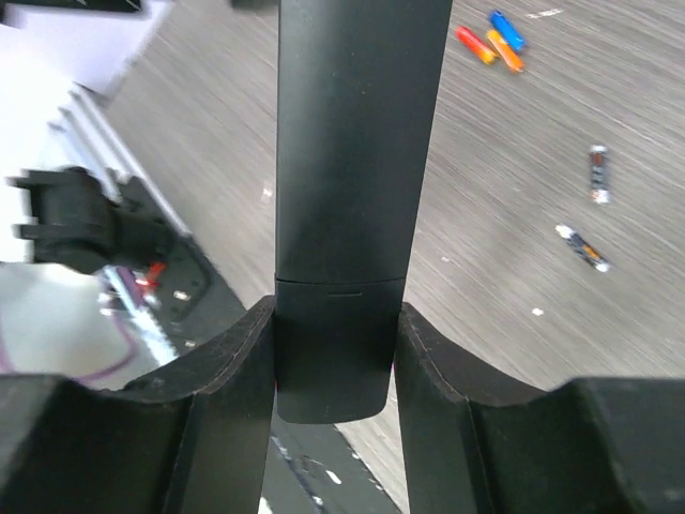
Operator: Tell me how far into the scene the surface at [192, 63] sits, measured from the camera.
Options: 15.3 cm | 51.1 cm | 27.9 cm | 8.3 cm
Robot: 51.1 cm
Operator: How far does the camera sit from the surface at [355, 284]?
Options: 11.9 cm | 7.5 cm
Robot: 11.9 cm
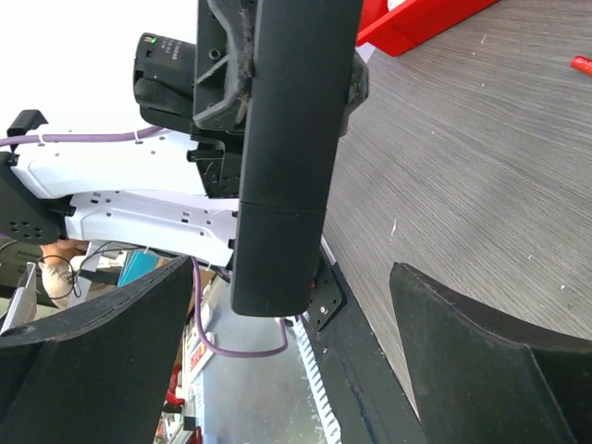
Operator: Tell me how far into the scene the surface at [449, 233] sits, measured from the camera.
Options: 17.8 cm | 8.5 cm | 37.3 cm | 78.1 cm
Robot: 37.3 cm
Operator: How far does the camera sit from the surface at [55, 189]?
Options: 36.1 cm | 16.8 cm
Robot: 36.1 cm
